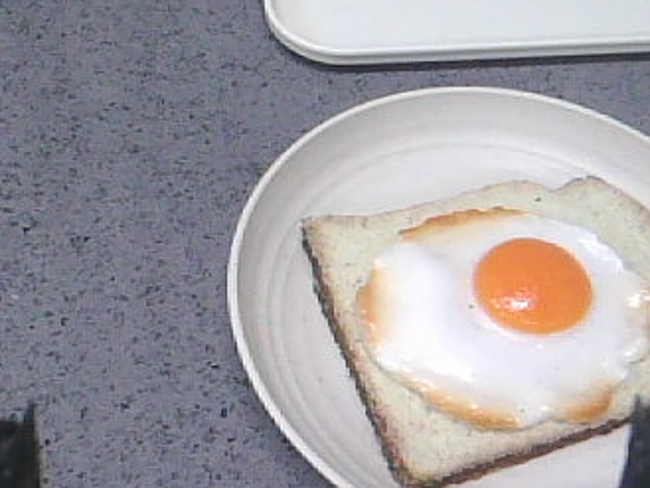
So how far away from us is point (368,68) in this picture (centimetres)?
44.0 centimeters
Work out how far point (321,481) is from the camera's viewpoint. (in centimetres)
31.8 centimeters
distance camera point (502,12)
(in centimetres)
46.5 centimeters
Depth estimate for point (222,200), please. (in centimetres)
38.6 centimeters
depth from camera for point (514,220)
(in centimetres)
36.0 centimeters
